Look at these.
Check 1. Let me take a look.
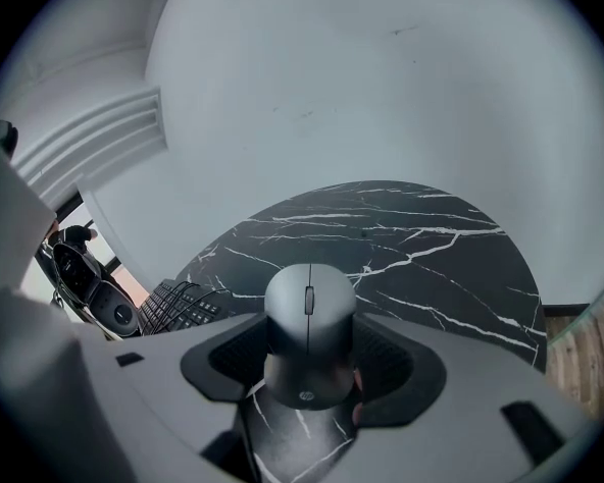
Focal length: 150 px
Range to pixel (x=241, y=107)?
54.6 centimeters
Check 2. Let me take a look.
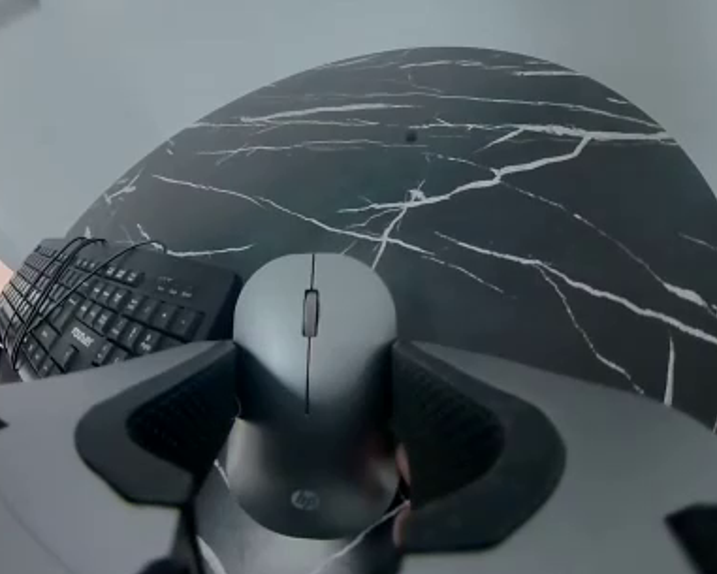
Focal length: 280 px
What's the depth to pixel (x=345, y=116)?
30.2 centimeters
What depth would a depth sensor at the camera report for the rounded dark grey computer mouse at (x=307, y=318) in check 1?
8.6 centimeters
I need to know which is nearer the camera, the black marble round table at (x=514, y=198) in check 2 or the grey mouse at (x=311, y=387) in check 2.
The grey mouse
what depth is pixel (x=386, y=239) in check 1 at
22.7 centimeters
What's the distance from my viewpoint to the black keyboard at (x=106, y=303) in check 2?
17.2 centimeters
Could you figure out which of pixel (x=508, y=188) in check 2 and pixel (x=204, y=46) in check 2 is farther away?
Pixel (x=204, y=46) in check 2
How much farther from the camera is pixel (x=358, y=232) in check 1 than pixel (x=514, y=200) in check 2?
9.7 centimeters
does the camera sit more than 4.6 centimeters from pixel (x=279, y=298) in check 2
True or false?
True
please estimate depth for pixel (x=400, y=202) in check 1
30.0 centimeters
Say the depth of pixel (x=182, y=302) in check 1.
24.2 centimeters
